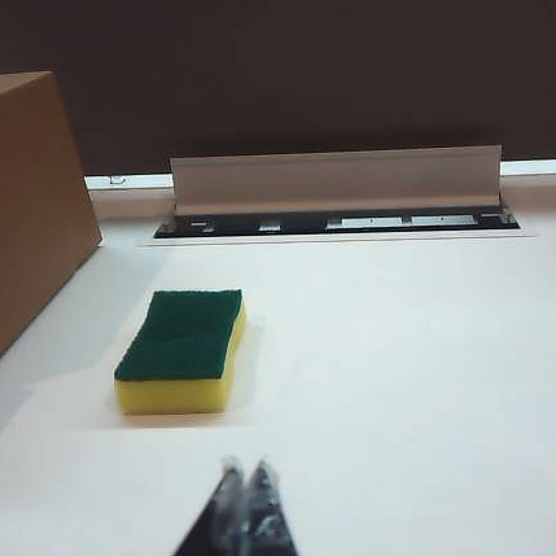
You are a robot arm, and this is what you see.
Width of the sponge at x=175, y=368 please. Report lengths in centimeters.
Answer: 7.1
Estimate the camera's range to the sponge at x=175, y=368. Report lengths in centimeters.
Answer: 37.6
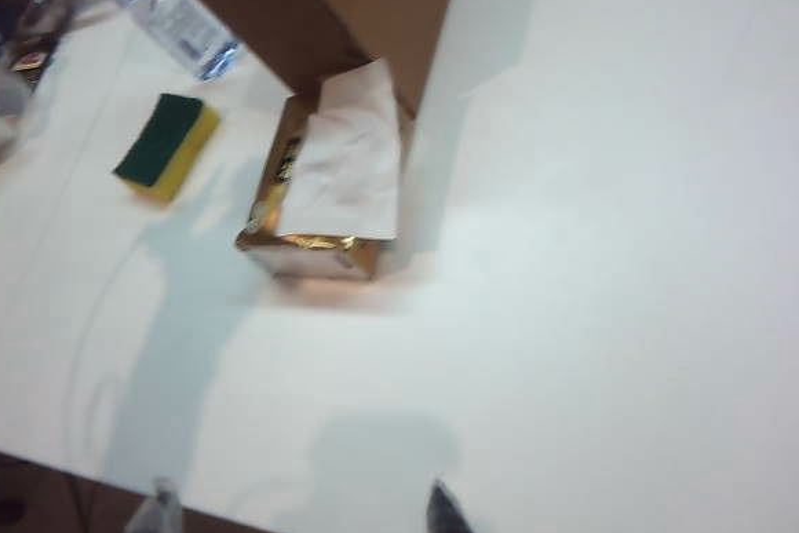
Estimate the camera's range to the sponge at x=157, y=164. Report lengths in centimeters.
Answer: 61.6
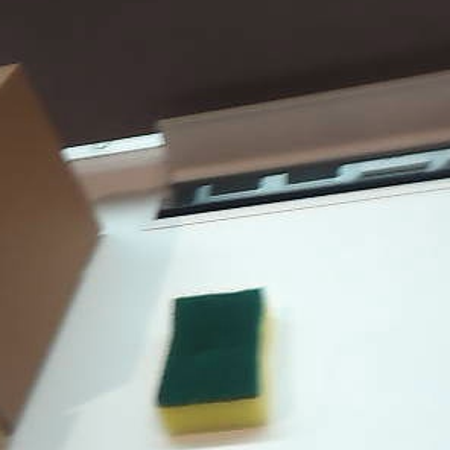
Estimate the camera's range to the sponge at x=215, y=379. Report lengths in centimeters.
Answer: 44.4
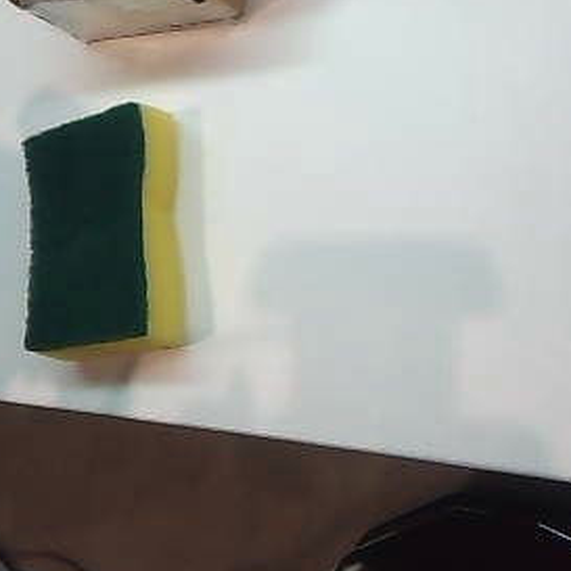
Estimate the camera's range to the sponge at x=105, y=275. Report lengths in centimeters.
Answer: 40.1
